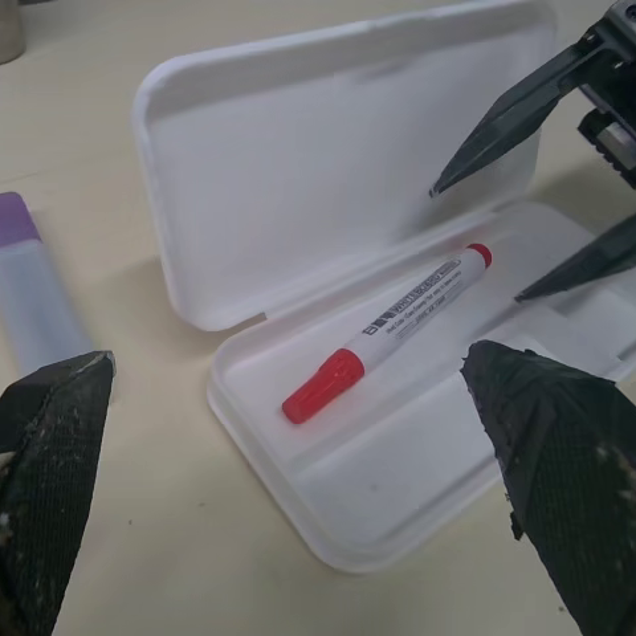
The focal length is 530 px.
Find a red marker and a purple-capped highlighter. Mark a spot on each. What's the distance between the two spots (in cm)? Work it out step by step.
Red marker: at (383, 337), depth ≈ 21.3 cm
Purple-capped highlighter: at (44, 330), depth ≈ 20.3 cm
Difference across the image ≈ 13.4 cm
Depth difference = 21.3 - 20.3 = 1.0 cm
Total distance = √(difference across the image² + depth difference²) = √(13.4² + 1.0²) = 13.4 cm
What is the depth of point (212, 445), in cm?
18.4
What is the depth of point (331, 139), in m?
0.187
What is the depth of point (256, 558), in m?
0.160
